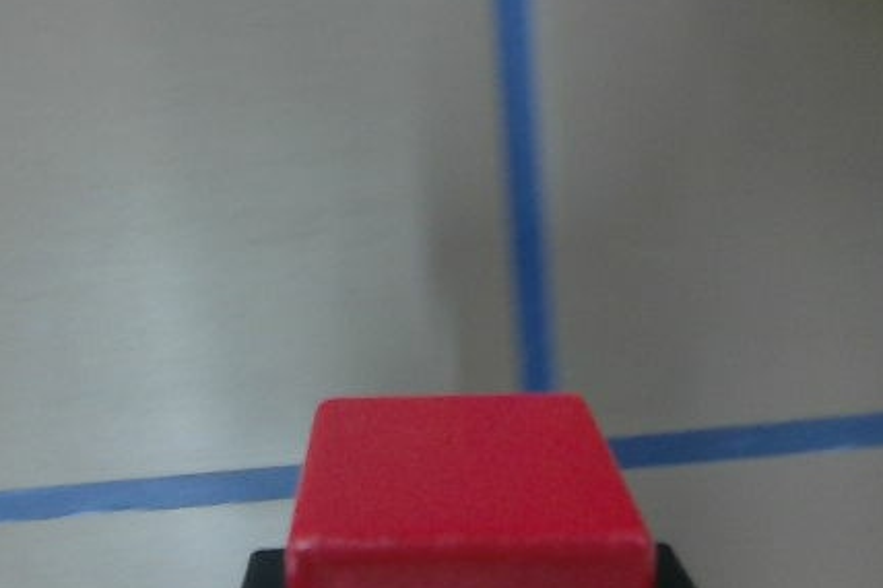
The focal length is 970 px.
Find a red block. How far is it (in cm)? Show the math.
Location: (471, 549)
Edges: (287, 571), (652, 571)
Size in the image = 652 - 287 = 365 px
Real size: about 5.1 cm
Distance = focal length * real size / size in the image = 970 * 5.1 / 365 = 13.6 cm
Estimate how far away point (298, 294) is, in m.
0.29
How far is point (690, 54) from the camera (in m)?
0.28
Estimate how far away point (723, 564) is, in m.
0.30
